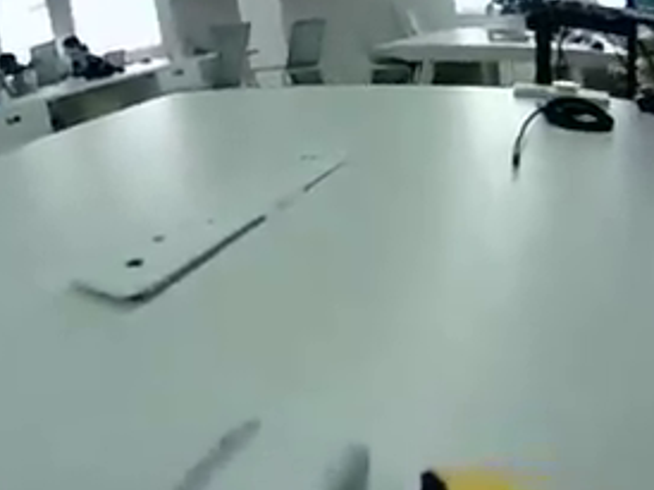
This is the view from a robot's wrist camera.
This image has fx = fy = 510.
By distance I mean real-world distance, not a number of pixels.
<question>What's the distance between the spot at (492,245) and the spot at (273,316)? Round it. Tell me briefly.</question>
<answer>Approximately 14 cm.</answer>
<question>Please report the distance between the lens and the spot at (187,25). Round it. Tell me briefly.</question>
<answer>Depth: 411 cm.</answer>
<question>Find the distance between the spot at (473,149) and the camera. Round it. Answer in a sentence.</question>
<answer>I'd estimate 46 cm.</answer>
